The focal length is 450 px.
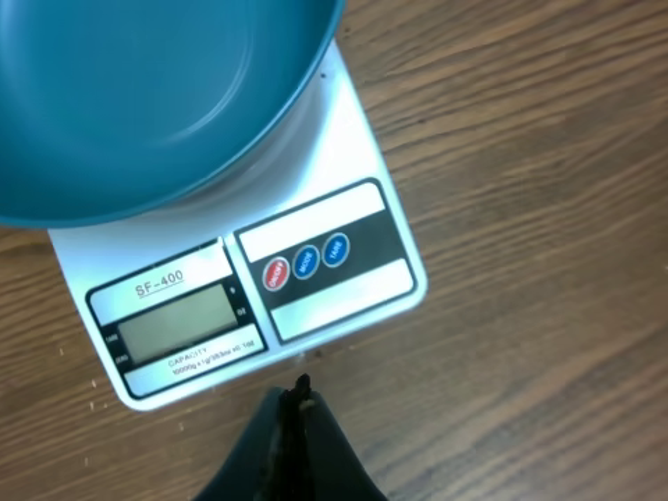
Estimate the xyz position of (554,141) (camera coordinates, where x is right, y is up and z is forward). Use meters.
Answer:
(0.106, 0.053, 0.227)

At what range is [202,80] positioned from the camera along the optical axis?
0.611ft

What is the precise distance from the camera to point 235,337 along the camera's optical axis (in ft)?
0.66

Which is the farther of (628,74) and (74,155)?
(628,74)

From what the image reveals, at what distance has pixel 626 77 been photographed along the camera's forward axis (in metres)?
0.23

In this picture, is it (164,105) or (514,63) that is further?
(514,63)

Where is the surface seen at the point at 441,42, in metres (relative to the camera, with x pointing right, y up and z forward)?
(0.052, 0.102, 0.225)

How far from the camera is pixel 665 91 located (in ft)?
0.76

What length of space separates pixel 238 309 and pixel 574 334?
161mm

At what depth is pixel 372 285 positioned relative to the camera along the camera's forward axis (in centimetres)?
20.5

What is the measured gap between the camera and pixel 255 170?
193 millimetres

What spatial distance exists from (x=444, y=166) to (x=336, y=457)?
0.18 metres

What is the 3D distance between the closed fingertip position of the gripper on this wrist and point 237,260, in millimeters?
113

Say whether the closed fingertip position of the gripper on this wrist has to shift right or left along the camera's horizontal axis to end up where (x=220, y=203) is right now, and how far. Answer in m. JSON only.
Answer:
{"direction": "left", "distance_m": 0.042}

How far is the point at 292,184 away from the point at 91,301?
0.342 ft

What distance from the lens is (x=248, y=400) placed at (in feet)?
0.71

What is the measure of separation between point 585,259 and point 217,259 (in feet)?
0.57

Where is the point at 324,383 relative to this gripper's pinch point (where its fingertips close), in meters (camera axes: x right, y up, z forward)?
(0.004, -0.031, 0.125)

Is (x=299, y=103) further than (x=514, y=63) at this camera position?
No

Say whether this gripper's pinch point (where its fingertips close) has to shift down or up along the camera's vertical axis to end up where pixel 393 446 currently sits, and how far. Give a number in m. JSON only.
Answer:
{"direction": "down", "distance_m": 0.061}

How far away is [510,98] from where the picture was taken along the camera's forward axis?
226 mm

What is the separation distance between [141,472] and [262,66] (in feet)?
0.65

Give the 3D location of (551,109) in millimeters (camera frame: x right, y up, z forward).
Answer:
(105, 69, 227)

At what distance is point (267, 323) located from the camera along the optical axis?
0.20m

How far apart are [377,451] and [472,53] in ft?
0.65
